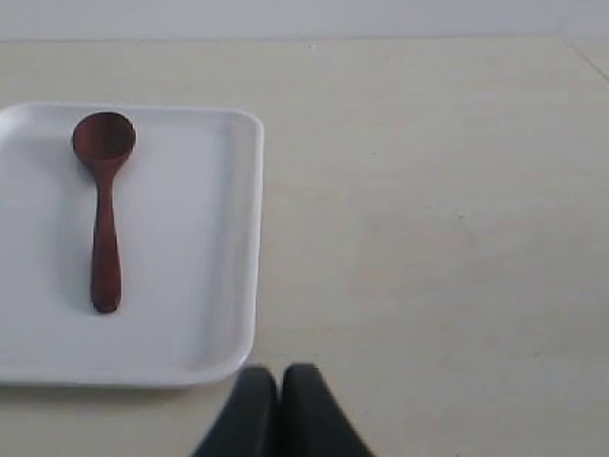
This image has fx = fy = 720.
### Range to the point at x=156, y=31? Answer in a sentence.
The depth is 65.1 centimeters.

### Range to the point at x=129, y=2? Answer in a sentence.
The depth is 63.1 centimeters.

### Range to the point at x=95, y=248? Answer in a sentence.
The depth is 40.4 centimeters.

